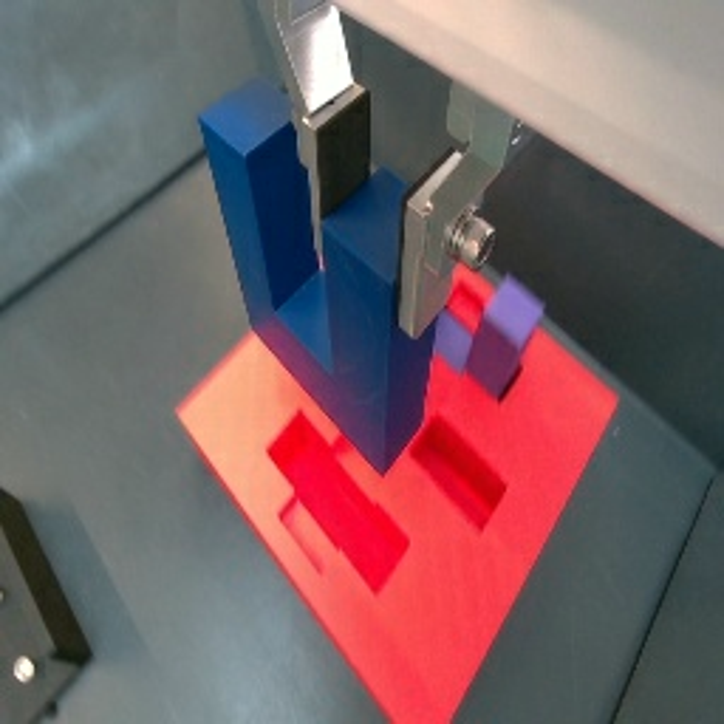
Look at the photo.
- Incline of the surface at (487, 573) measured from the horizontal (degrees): 0
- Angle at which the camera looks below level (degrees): 59
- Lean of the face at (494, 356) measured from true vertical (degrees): 0
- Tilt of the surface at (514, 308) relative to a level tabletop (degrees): 1
